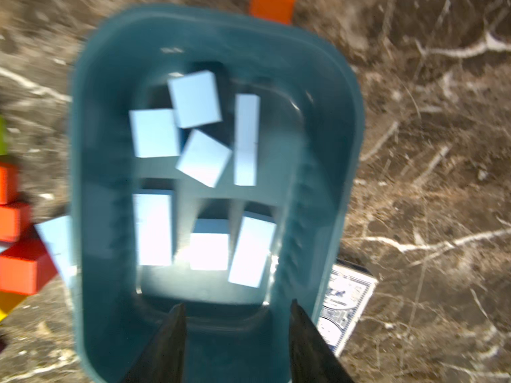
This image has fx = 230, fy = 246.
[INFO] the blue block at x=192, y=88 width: 3.1 cm.
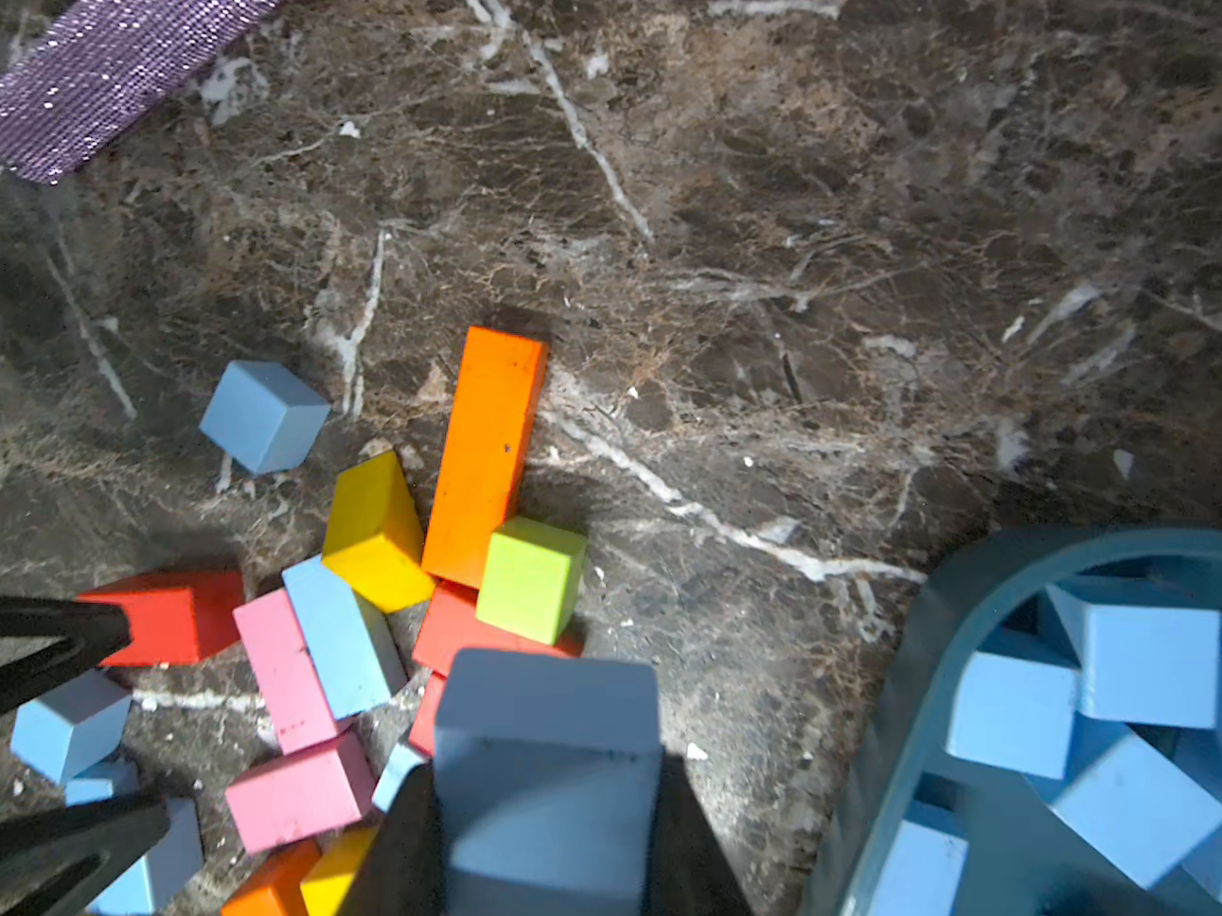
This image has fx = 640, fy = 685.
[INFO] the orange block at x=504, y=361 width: 3.0 cm.
